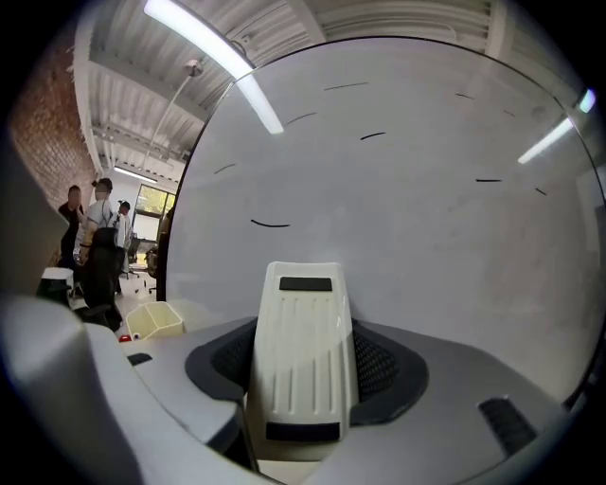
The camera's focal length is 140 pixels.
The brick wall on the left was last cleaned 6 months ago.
Prompt: Give the depth of pixel (271, 186) relative to the camera. Spell it out.
Response: Six inches

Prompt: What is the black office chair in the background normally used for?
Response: It is normally used for sitting on, such as when working at a desk.

Prompt: What's the camera's distance to pixel (341, 329)? Spell it out.
Response: Three inches

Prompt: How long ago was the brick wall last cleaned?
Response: The brick wall was last cleaned 6 months ago.

Prompt: Give the depth of pixel (401, 154) relative to the camera. Spell it out.
Response: Four inches

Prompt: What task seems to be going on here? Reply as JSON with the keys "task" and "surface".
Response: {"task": "wiping off black marks", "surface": "whiteboard"}

Prompt: How far into the scene is pixel (331, 324), counting from the camera? Spell it out.
Response: Three inches

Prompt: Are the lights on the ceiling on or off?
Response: The ceiling lights are on.

